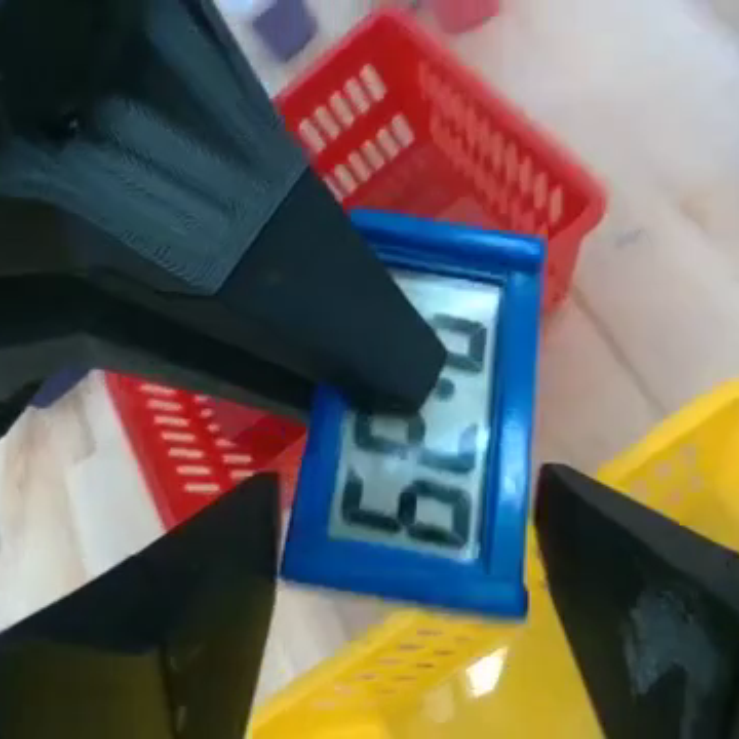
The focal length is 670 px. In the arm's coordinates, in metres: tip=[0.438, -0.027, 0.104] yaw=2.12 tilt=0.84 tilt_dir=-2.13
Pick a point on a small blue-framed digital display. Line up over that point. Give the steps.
Small blue-framed digital display: pixel (425, 430)
Going straight down, the gripper lands at: (416, 491)
Error right in the picture ≈ 0.006 m
Error up in the picture ≈ 0.007 m
Picture right, in the arm's axes = (cos(yaw), sin(yaw)) = (cos(2.12), sin(2.12)) = (-0.522, 0.853)
Picture up, in the arm's axes = (-sin(yaw), cos(yaw)) = (-0.853, -0.522)
Move = error right · picture right + error up · picture up = 0.006 · (-0.522, 0.853) + 0.007 · (-0.853, -0.522) = (-0.009, 0.001) m
Target = tip + move = (0.438, -0.027) + (-0.009, 0.001) = (0.429, -0.026) m
Distance to move = √((-0.009)² + 0.001²) = 0.009 m
Lined up to begin with (within 0.02 m)? 0.009 < 0.02, so yes
